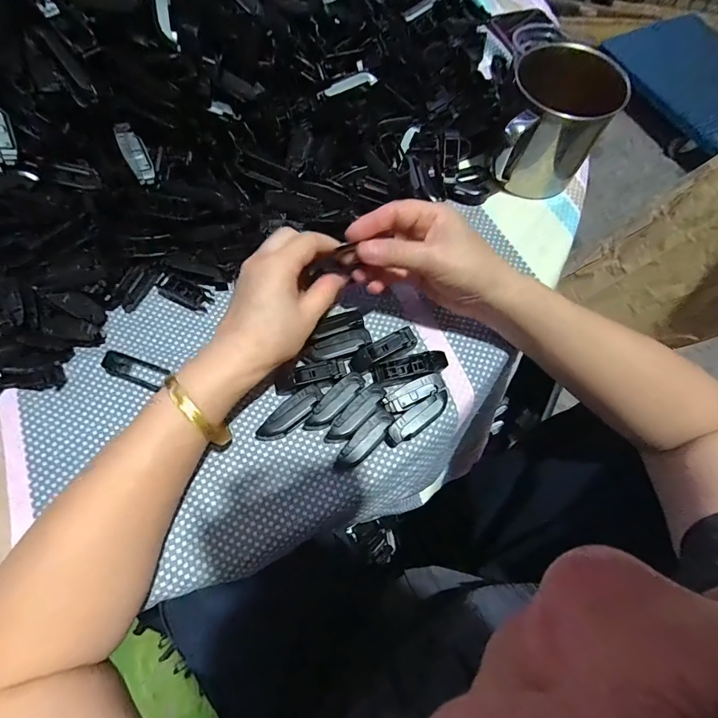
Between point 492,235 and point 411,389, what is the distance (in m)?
0.18

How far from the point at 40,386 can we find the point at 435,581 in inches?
15.66

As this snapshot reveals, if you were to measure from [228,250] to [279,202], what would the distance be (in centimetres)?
6.4

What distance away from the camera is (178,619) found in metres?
0.32

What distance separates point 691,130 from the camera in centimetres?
141.7

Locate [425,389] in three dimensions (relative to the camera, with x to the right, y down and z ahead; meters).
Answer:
(0.050, 0.023, 0.299)

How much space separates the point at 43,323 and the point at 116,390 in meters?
0.08

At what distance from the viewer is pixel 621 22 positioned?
1.92m

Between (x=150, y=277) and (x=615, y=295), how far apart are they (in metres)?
1.05

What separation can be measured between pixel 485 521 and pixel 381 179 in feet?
1.35

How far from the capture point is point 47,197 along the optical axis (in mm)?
285

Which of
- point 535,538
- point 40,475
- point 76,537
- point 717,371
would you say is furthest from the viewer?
point 717,371

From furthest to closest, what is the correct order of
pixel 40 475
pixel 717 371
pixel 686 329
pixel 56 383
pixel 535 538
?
pixel 717 371, pixel 686 329, pixel 535 538, pixel 56 383, pixel 40 475

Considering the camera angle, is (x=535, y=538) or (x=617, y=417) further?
(x=535, y=538)

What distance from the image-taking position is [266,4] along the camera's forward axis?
30.7 cm

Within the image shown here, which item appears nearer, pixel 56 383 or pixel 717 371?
pixel 56 383

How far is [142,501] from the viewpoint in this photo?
25.1 centimetres

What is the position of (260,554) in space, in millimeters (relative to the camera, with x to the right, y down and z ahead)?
(-67, 133, 270)

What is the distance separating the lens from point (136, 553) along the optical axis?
0.792 feet

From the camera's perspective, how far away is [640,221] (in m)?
0.90

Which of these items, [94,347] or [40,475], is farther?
[94,347]

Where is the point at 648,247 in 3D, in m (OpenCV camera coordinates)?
(0.650, -0.251, 0.893)

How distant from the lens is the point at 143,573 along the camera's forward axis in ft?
0.80
